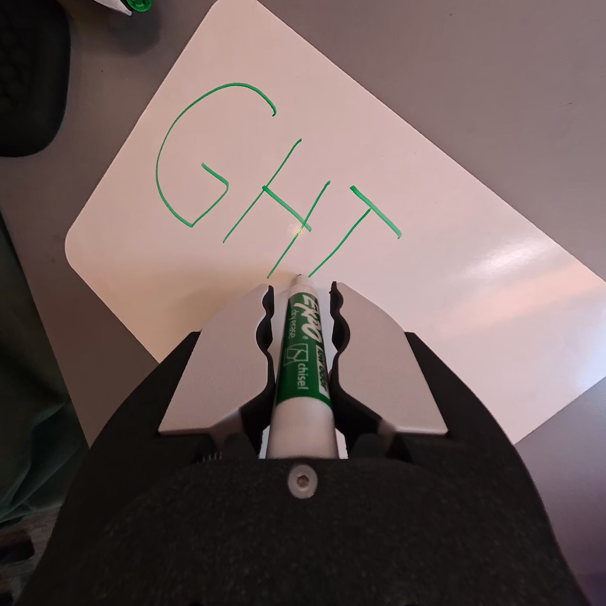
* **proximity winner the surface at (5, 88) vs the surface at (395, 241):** surface at (395, 241)
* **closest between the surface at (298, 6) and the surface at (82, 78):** surface at (298, 6)
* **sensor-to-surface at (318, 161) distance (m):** 0.161
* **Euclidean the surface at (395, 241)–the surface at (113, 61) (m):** 0.244
